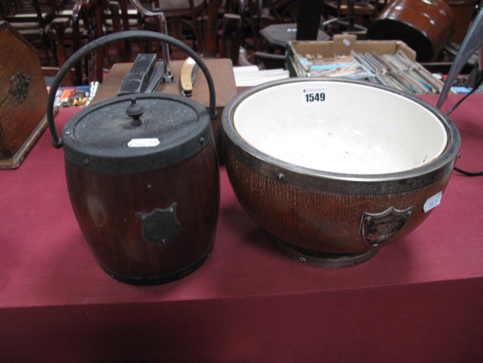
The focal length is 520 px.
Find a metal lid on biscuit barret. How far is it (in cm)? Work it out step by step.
Location: (136, 132)
Endpoints: (63, 143), (210, 122)
Span in the image = √((210 − 63)² + (143 − 122)²) = 148 px
Physical span ≈ 13.6 cm
Depth = focal length × physical span / span in the image = 520 × 13.6 / 148 = 47.8 cm
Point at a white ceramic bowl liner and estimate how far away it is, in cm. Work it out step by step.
Location: (340, 128)
Endpoints: (233, 116), (446, 139)
Span in the image = √((446 − 233)² + (139 − 116)²) = 214 px
Physical span ≈ 25.9 cm
Depth = focal length × physical span / span in the image = 520 × 25.9 / 214 = 62.9 cm
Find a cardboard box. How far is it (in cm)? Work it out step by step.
Location: (362, 63)
Endpoints: (288, 52), (441, 81)
Span in the image = √((441 − 288)² + (81 − 52)²) = 156 px
Physical span ≈ 32.9 cm
Depth = focal length × physical span / span in the image = 520 × 32.9 / 156 = 109.7 cm
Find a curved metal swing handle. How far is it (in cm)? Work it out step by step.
Location: (110, 40)
Endpoints: (51, 85), (196, 53)
Span in the image = √((196 − 51)² + (85 − 53)²) = 148 px
Physical span ≈ 13.4 cm
Depth = focal length × physical span / span in the image = 520 × 13.4 / 148 = 47.1 cm
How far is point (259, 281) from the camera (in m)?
0.542
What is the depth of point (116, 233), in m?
0.483
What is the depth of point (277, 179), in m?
0.463
